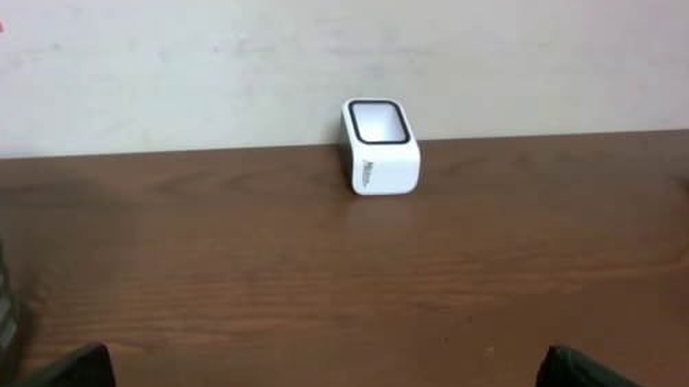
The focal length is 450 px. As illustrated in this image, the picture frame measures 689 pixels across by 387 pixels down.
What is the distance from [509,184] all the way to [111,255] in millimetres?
516

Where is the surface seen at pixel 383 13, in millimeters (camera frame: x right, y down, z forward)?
(51, -240, 607)

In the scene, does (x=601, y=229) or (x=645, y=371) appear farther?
(x=601, y=229)

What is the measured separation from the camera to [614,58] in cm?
74.7

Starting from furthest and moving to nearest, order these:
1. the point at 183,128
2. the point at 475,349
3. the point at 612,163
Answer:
the point at 612,163
the point at 183,128
the point at 475,349

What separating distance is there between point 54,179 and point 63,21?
187 mm

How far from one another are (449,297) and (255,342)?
0.191 meters

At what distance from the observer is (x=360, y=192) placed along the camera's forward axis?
0.565 m

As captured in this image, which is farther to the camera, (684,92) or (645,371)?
(684,92)

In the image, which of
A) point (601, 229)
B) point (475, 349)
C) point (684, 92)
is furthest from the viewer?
point (684, 92)

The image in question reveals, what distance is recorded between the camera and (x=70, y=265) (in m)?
0.414

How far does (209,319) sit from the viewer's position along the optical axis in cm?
37.9

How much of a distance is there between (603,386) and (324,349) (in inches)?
12.33

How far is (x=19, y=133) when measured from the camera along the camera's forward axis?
557 millimetres

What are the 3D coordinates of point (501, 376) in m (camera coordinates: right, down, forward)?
(0.128, 0.150, 0.363)

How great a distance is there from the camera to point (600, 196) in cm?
63.8

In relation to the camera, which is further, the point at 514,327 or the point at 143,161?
the point at 143,161

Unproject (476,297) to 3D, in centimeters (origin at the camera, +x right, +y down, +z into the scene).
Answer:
(13.0, 10.2, 44.0)

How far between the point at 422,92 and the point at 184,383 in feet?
1.712

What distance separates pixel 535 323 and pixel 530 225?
0.553ft

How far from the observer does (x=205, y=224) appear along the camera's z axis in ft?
1.609

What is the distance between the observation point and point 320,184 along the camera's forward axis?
1.926 feet

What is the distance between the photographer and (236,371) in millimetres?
339
